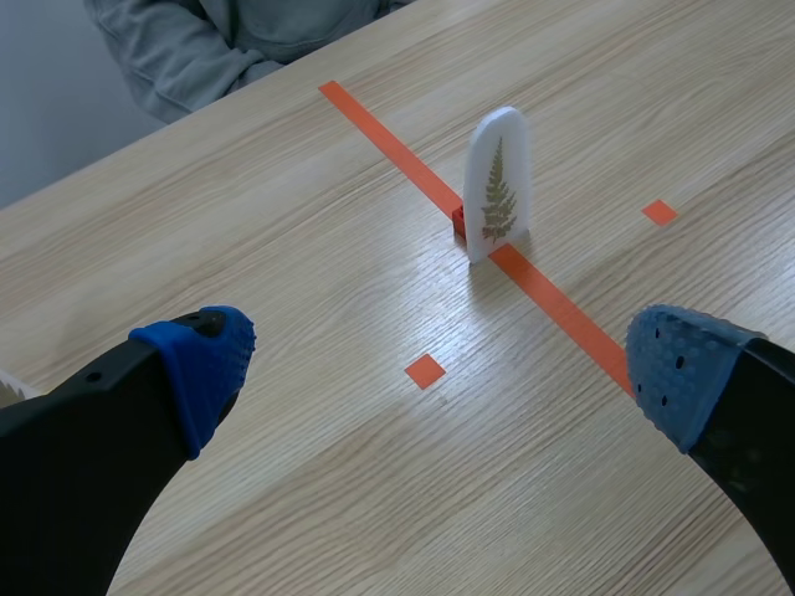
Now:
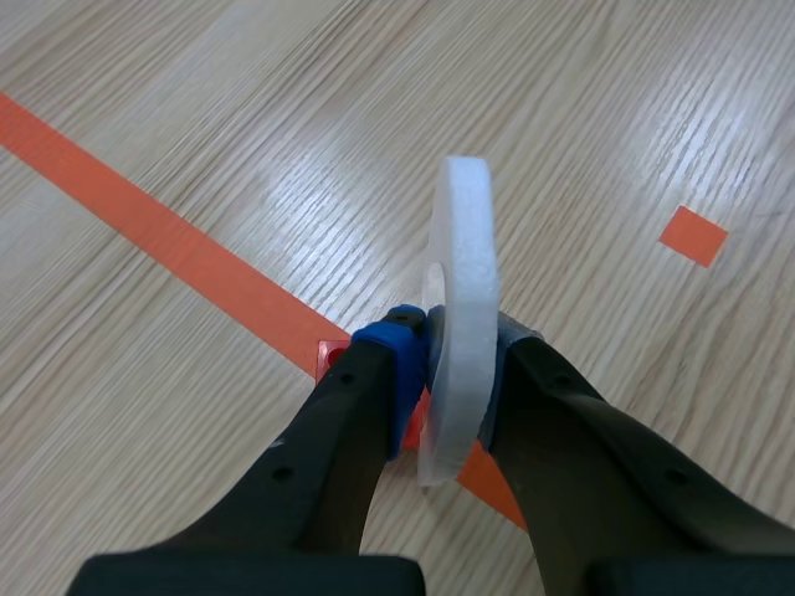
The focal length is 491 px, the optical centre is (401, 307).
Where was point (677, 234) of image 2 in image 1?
[651, 210]
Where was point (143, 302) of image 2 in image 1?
[386, 186]
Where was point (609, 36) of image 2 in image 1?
[654, 118]
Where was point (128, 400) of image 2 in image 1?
[371, 220]
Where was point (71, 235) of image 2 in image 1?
[360, 154]
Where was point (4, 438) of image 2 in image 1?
[316, 223]
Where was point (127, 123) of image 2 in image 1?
[396, 114]
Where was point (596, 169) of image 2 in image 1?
[621, 176]
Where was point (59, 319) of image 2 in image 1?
[348, 185]
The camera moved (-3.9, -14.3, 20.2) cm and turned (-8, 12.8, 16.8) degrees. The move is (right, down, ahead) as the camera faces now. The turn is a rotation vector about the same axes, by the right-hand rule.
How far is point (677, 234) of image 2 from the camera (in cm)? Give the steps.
In image 1: (651, 210)
Lens distortion: small
Corrected for the turn = (651, 210) rotated by (8, -12.8, -16.8) degrees = (488, 96)
Shift in x = 488 - 677 = -189 px
Pixels from centre = 488 - 401 = 87 px
Depth = (focal length * move right - pixels from centre * move ahead) / shift = (491 * (-3.9) - 87 * 20.2) / (-189) = (-1914.9 - 1757.4) / (-189) = -3672.3 / (-189) = 19.4 cm
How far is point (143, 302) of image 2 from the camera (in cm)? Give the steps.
In image 1: (386, 186)
Lens distortion: small
Corrected for the turn = (386, 186) rotated by (8, -12.8, -16.8) degrees = (223, 132)
Shift in y = 132 - 302 = -170 px
Pixels from centre = 132 - 307 = -175 px
Depth = (focal length * move down - pixels from centre * move ahead) / shift = (491 * (-14.3) - (-175) * 20.2) / (-170) = (-7021.3 - (-3535)) / (-170) = -3486.3 / (-170) = 20.5 cm
